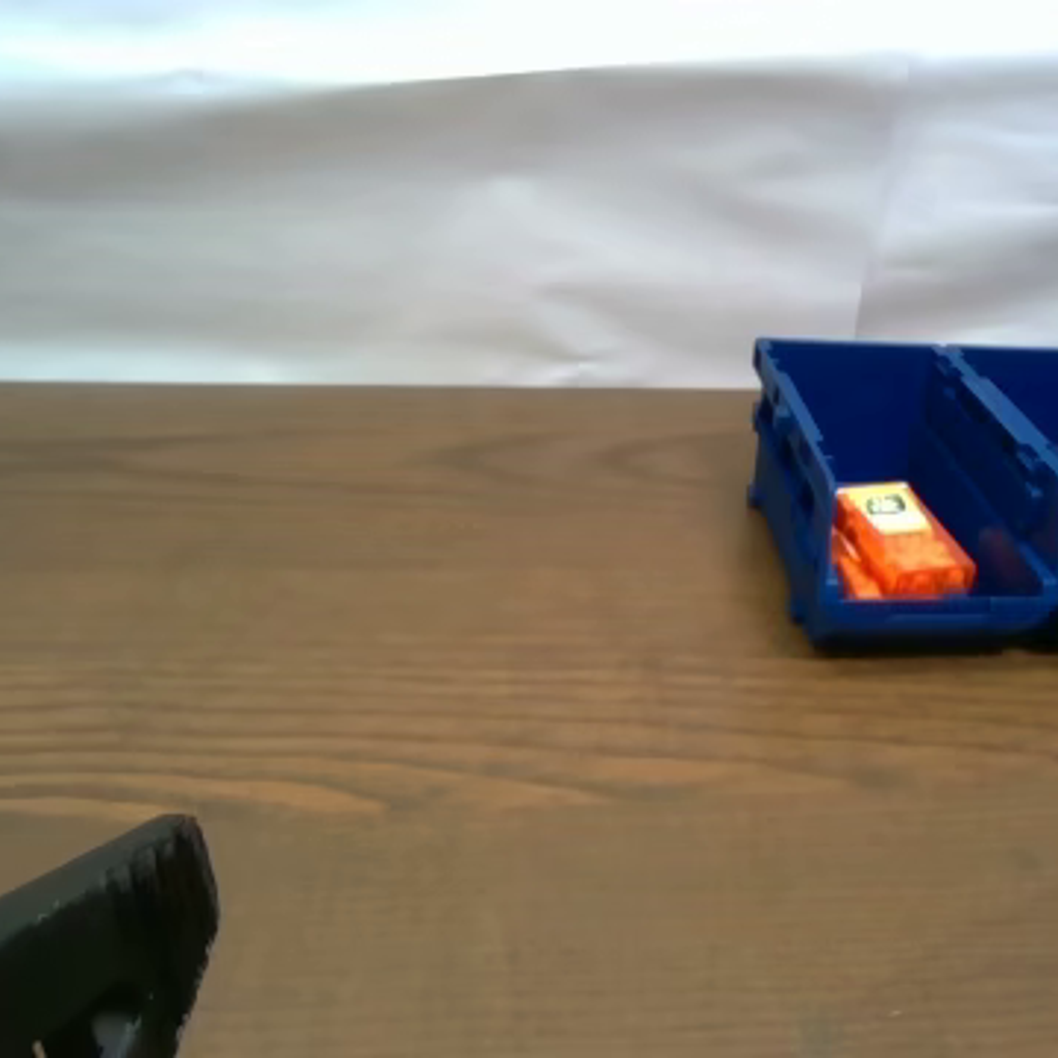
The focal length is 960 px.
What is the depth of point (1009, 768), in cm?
34.9
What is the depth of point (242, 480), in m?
0.498
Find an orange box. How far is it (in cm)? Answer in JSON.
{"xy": [918, 562], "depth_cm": 38.5}
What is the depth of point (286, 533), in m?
0.458
